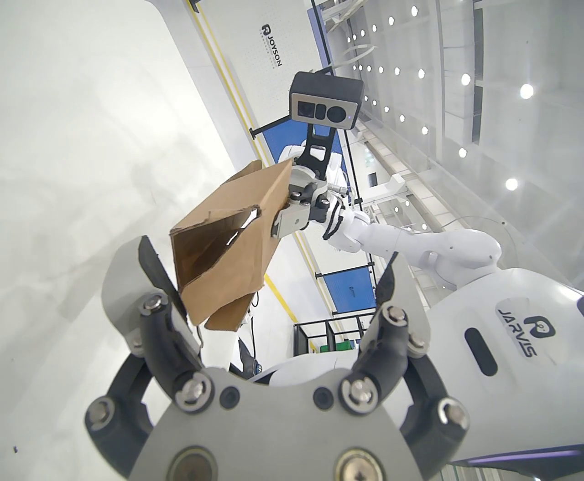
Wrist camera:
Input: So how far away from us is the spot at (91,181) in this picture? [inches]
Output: 9.2 in or so.
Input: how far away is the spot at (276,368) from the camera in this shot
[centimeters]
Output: The camera is 58.8 cm from the spot at (276,368).
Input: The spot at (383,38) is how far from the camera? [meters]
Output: I'd estimate 4.472 m.
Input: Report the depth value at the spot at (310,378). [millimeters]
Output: The camera is 476 mm from the spot at (310,378).
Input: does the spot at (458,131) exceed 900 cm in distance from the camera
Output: No
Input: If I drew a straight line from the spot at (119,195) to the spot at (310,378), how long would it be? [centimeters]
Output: I'd say 49.4 cm.
